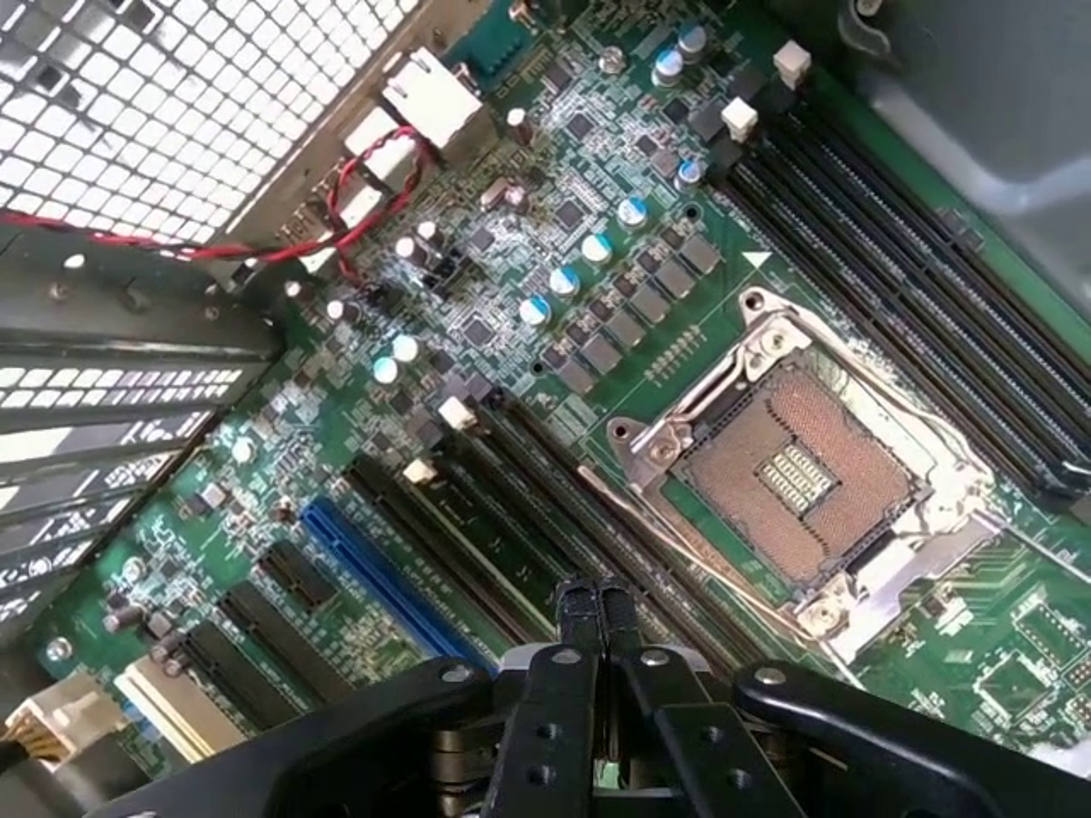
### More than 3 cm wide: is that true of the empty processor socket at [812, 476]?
yes

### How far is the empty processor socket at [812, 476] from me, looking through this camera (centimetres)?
about 20.3 cm

